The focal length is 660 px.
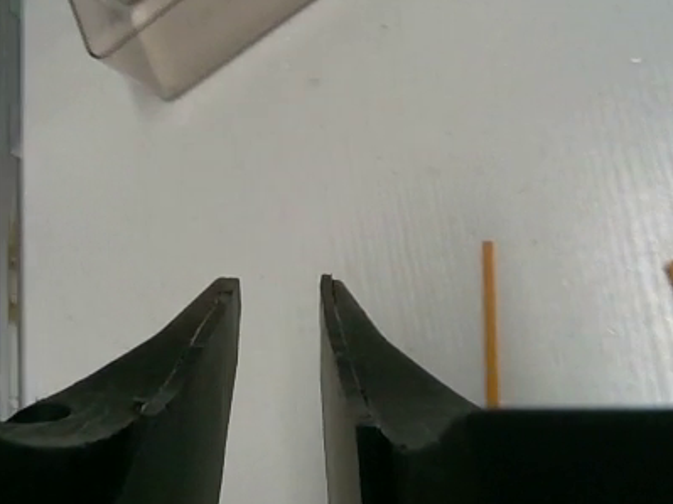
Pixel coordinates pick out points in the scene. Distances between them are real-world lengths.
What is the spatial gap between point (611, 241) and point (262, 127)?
0.588ft

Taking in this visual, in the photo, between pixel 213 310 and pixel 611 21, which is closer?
pixel 213 310

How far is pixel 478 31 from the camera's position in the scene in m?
0.31

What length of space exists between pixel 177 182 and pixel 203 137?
0.03 m

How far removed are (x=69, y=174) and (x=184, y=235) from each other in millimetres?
97

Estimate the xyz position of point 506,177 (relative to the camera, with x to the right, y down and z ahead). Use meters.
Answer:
(0.075, -0.033, 0.296)

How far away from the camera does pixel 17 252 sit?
15.65 inches

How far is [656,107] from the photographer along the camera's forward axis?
278mm

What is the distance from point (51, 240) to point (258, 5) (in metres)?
0.18

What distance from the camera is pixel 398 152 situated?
31.7 cm

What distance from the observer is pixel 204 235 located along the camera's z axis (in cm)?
34.9

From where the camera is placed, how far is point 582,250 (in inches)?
11.01

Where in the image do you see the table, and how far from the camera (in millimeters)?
[280, 290], 328 millimeters

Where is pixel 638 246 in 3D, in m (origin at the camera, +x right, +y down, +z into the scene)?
(0.122, -0.002, 0.272)

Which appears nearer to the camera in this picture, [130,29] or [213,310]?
[213,310]

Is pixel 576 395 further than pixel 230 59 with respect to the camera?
No

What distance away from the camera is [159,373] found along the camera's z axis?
9.0cm

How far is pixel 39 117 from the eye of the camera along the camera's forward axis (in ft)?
1.34
